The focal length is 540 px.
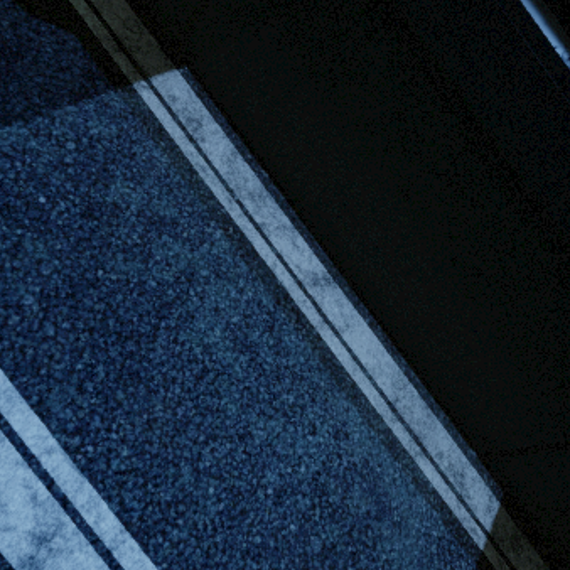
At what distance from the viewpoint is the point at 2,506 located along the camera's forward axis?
3485 mm

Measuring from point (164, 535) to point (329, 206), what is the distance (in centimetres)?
371

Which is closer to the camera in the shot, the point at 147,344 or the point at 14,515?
the point at 14,515

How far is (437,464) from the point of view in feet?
20.5

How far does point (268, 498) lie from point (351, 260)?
2781 millimetres

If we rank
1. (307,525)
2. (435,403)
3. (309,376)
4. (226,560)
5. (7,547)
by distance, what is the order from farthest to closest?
(435,403), (309,376), (307,525), (226,560), (7,547)

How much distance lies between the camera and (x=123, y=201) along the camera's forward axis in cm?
497

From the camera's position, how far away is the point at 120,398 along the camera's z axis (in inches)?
168

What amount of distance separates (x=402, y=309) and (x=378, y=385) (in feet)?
2.92

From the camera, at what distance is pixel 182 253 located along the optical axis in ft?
16.9

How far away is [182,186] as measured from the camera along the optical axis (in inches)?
216

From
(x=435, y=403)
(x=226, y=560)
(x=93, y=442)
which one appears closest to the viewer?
(x=93, y=442)

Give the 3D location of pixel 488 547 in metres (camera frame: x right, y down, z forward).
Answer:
(2.23, 2.92, 6.25)

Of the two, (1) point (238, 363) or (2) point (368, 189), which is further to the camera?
(2) point (368, 189)

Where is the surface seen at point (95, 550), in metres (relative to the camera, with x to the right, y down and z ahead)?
(-1.37, 1.90, 3.74)

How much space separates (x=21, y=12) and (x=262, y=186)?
299 centimetres

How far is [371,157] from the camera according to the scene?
5503 millimetres

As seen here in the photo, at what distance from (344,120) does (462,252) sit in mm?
1743

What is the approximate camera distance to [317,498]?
509cm

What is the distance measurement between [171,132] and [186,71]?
0.97 m

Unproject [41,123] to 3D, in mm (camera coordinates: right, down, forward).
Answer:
(-2231, -1468, 4723)

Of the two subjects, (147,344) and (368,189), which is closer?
(147,344)

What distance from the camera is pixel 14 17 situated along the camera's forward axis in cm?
496
